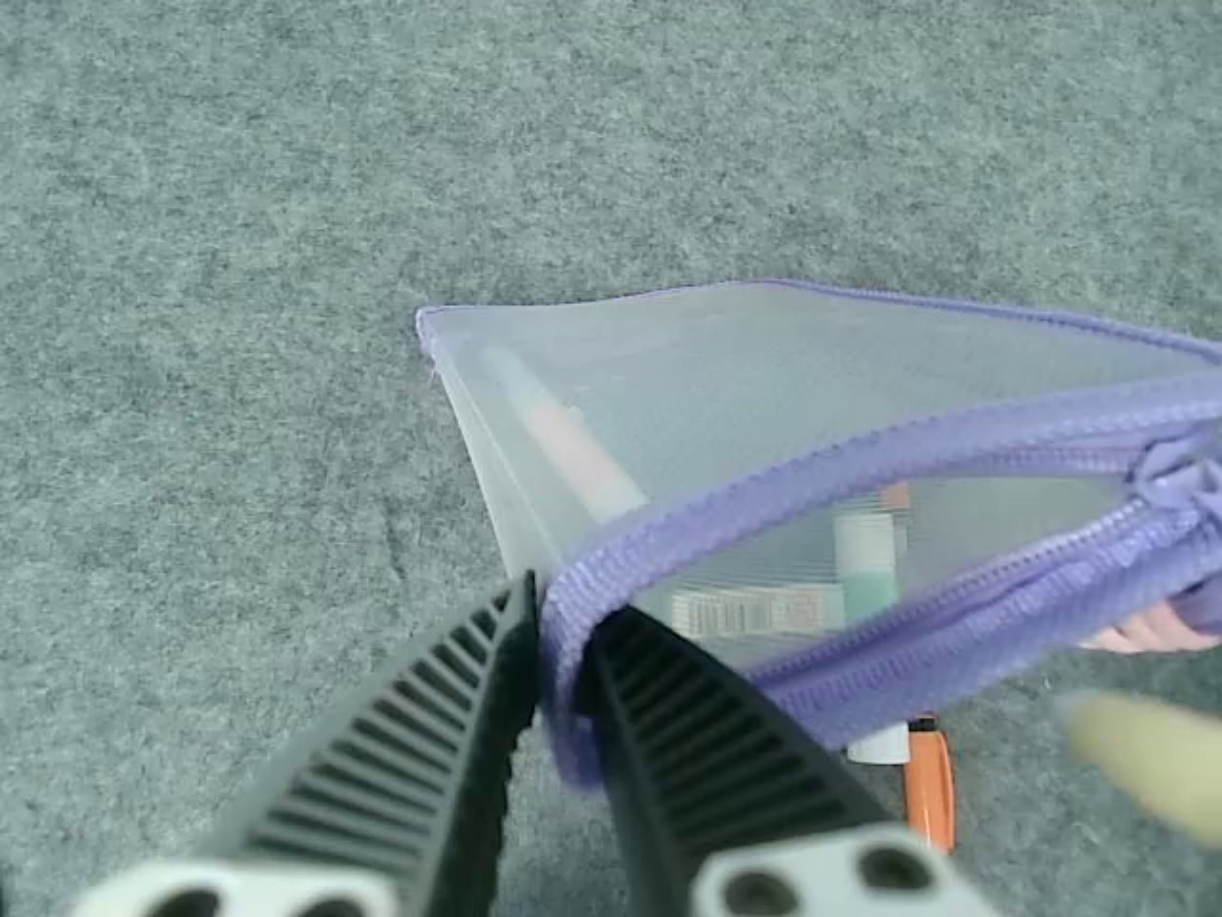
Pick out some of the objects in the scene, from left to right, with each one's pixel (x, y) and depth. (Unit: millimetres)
white eraser: [816, 608], 285 mm
white glue stick: [863, 541], 293 mm
white eraser: [890, 744], 279 mm
orange marker: [928, 774], 284 mm

